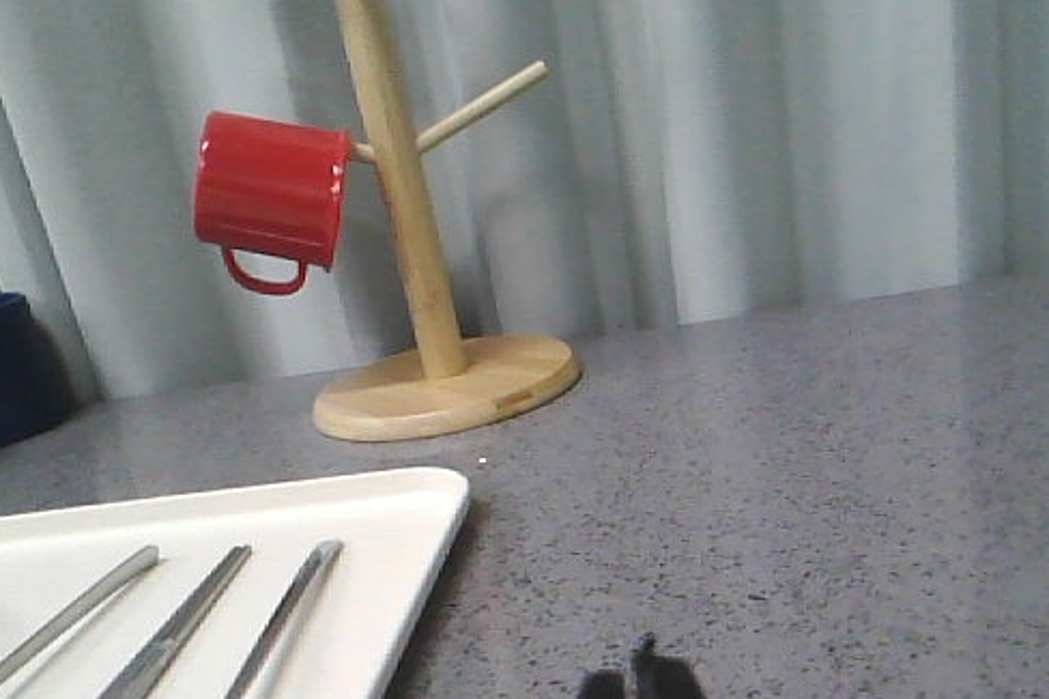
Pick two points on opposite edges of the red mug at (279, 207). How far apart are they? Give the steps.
True size ≈ 6.8 cm
Edges: (194, 196), (341, 215)
Size in the image = √((341 − 194)² + (215 − 196)²) = 148 px
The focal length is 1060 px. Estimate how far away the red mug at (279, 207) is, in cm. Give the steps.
Depth = focal length × true size ÷ size in the image = 1060 × 6.8 ÷ 148 = 48.7 cm
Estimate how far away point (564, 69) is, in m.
0.618
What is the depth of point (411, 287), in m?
0.565
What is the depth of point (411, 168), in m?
0.543
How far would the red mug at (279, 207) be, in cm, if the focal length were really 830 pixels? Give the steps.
Depth = focal length × true size ÷ size in the image = 830 × 6.8 ÷ 148 = 38.1 cm
